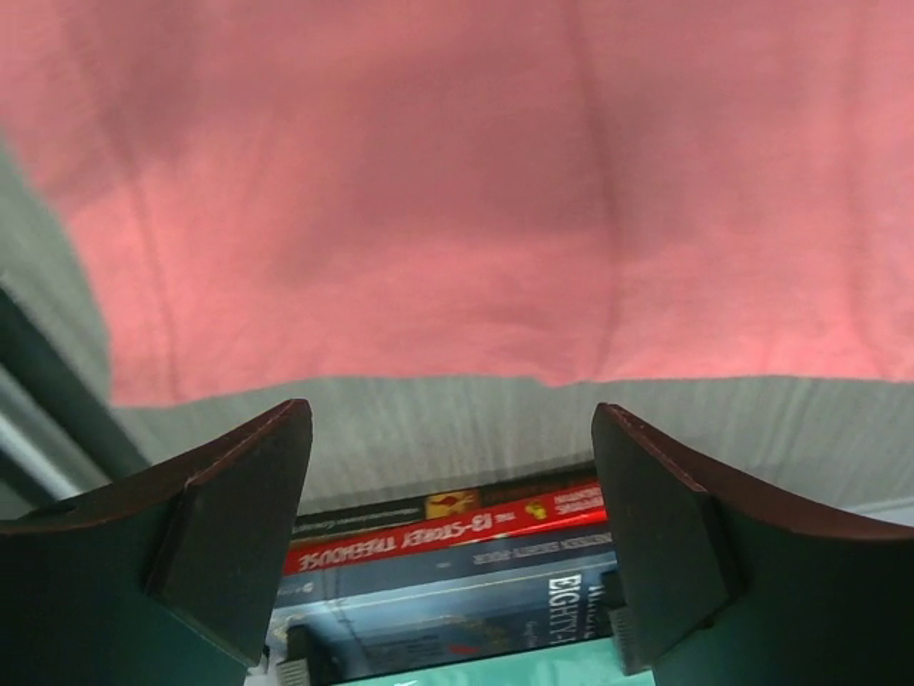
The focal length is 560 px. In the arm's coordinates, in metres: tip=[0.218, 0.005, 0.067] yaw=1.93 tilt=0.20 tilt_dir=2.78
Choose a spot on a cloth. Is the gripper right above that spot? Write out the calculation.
Cloth: pixel (557, 192)
Where the gripper would land: (429, 289)
Gap right in the picture ≈ 0.041 m
Gap up in the picture ≈ 0.034 m
Picture right, in the arm's axes = (cos(yaw), sin(yaw)) = (cos(1.93), sin(1.93)) = (-0.352, 0.936)
Picture up, in the arm's axes = (-sin(yaw), cos(yaw)) = (-0.936, -0.352)
Move = gap right * picture right + gap up * picture up = 0.041 * (-0.352, 0.936) + 0.034 * (-0.936, -0.352) = (-0.046, 0.026) m
Goal = tip + move = (0.218, 0.005) + (-0.046, 0.026) = (0.172, 0.031) m
Distance to move = sqrt((-0.046)^2 + 0.026^2) = 0.053 m
Lined up (within 0.02 m)? 0.053 >= 0.02, so no
